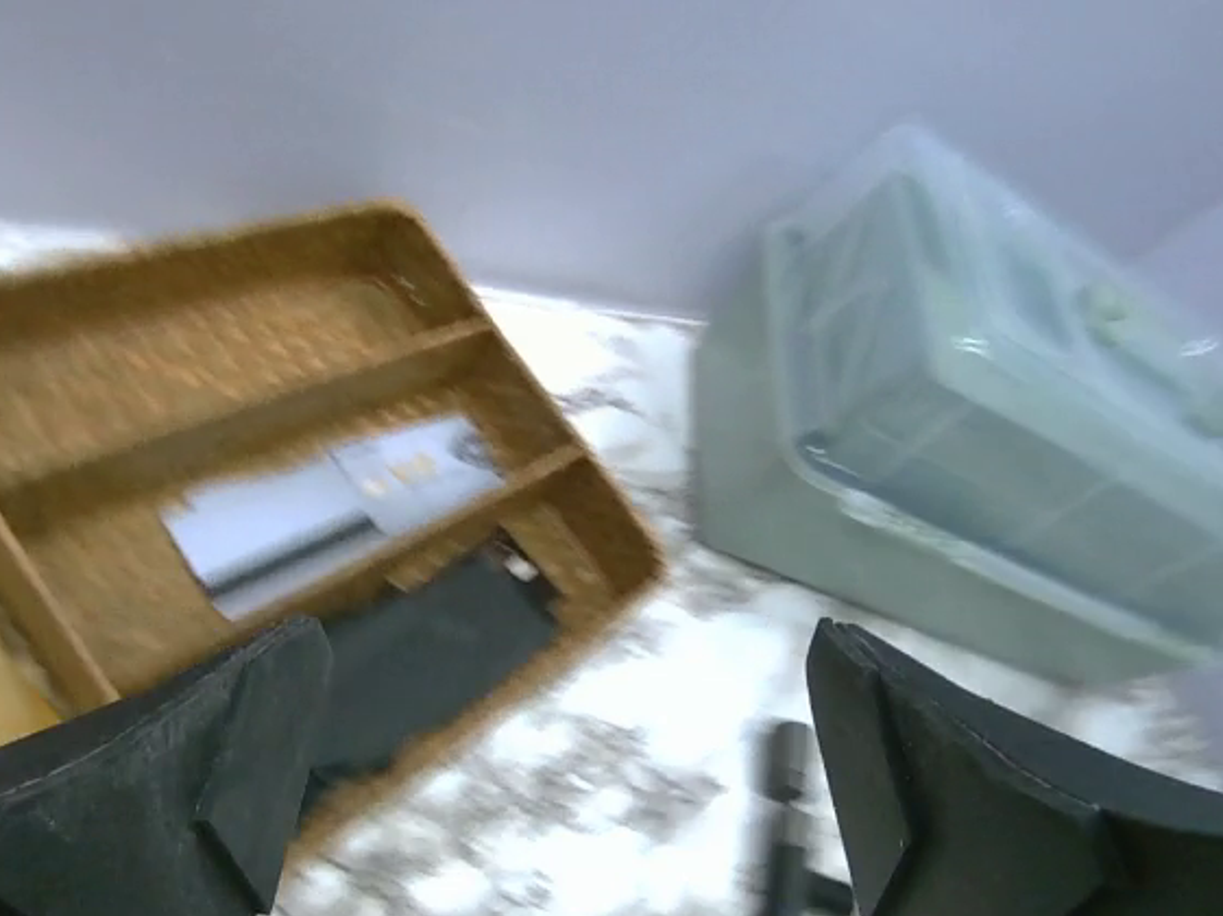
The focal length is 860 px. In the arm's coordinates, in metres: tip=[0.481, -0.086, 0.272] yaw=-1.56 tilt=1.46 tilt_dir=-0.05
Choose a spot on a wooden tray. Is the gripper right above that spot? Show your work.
Wooden tray: at (229, 500)
Going straight down, the gripper lands at: (279, 887)
Offset right in the picture ≈ -0.055 m
Offset up in the picture ≈ 0.163 m
Picture right, in the arm's axes = (cos(yaw), sin(yaw)) = (cos(-1.56), sin(-1.56)) = (0.011, -1.000)
Picture up, in the arm's axes = (-sin(yaw), cos(yaw)) = (1.000, 0.011)
Move = offset right × picture right + offset up × picture up = -0.055 × (0.011, -1.000) + 0.163 × (1.000, 0.011) = (0.162, 0.057) m
Goal = tip + move = (0.481, -0.086) + (0.162, 0.057) = (0.643, -0.029) m
Length of the move = √(0.162² + 0.057²) = 0.172 m
Lined up (within 0.02 m)? 0.172 ≥ 0.02, so no
